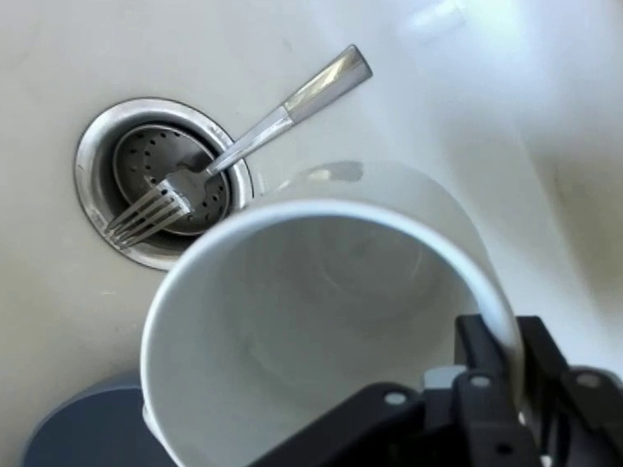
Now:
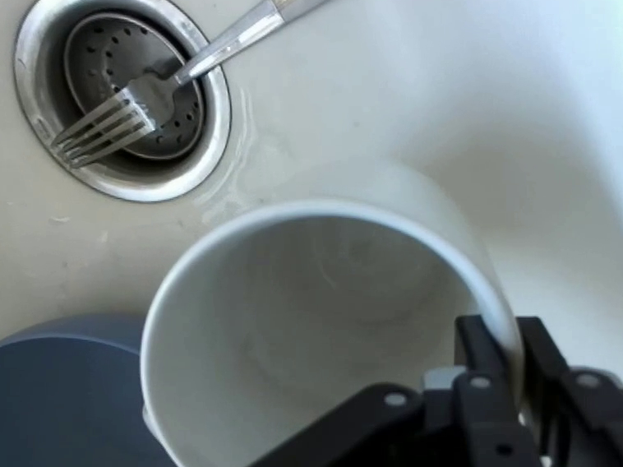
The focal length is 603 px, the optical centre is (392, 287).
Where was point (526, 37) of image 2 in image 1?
[486, 122]
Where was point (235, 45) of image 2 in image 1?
[255, 143]
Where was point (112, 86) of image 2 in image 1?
[150, 179]
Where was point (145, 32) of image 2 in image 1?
[177, 135]
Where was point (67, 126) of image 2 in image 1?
[117, 215]
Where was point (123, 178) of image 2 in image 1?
[164, 253]
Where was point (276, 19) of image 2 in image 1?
[287, 121]
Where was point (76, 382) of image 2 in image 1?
[132, 429]
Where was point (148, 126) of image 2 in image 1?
[184, 209]
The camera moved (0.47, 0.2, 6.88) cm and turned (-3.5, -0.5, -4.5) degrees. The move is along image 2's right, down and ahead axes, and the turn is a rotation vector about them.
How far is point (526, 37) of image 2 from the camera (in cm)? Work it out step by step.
Match in image 1: (486, 122)
Lens distortion: small
Corrected for the turn = (486, 122) rotated by (3.5, 0.5, 4.5) degrees = (508, 90)
Shift in y = 90 - 37 = 53 px
Pixels from centre = 90 - 287 = -197 px
Depth = (focal length * move down - pixels from centre * move ahead) / shift = (603 * 0.2 - (-197) * 6.88) / 53 = (120.6 - (-1355.36)) / 53 = 1475.96 / 53 = 27.8 cm
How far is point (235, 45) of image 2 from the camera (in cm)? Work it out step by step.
Match in image 1: (255, 143)
Lens distortion: small
Corrected for the turn = (255, 143) rotated by (3.5, 0.5, 4.5) degrees = (272, 93)
Shift in y = 93 - 45 = 48 px
Pixels from centre = 93 - 287 = -194 px
Depth = (focal length * move down - pixels from centre * move ahead) / shift = (603 * 0.2 - (-194) * 6.88) / 48 = (120.6 - (-1334.72)) / 48 = 1455.32 / 48 = 30.3 cm
